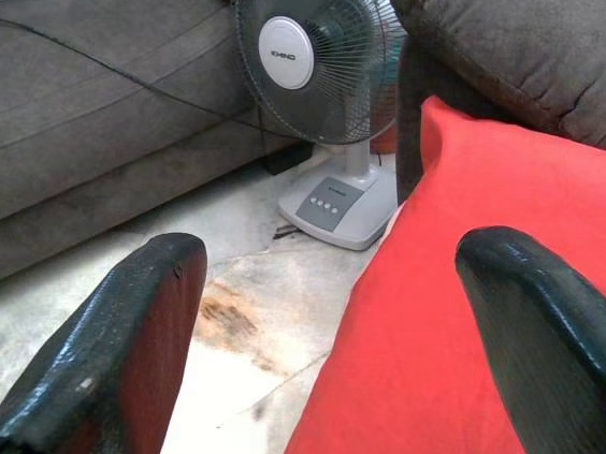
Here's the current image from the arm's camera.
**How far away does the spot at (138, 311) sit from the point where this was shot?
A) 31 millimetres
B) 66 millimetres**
B)

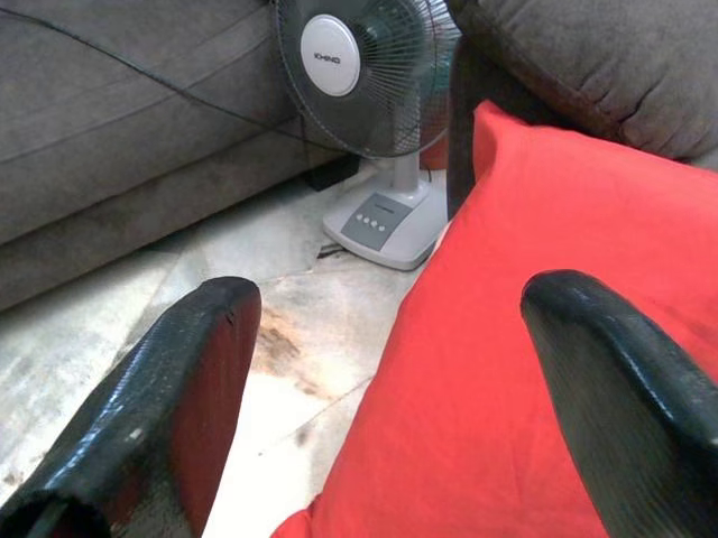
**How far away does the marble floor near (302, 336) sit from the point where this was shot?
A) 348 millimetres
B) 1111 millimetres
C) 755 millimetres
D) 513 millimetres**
C)

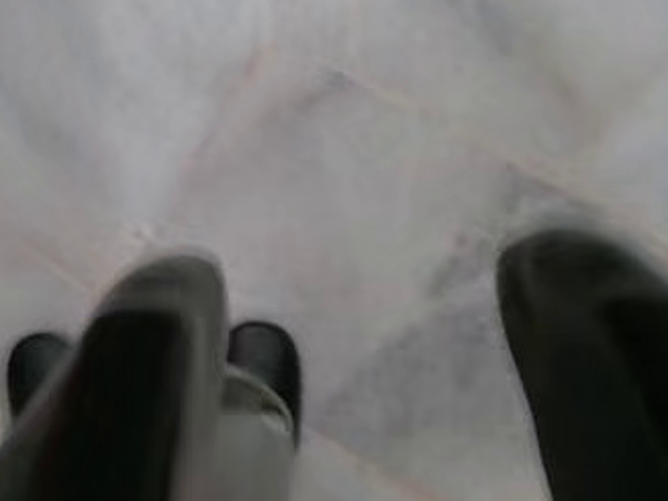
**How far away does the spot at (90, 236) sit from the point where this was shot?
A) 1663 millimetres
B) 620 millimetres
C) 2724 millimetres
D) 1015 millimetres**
B)

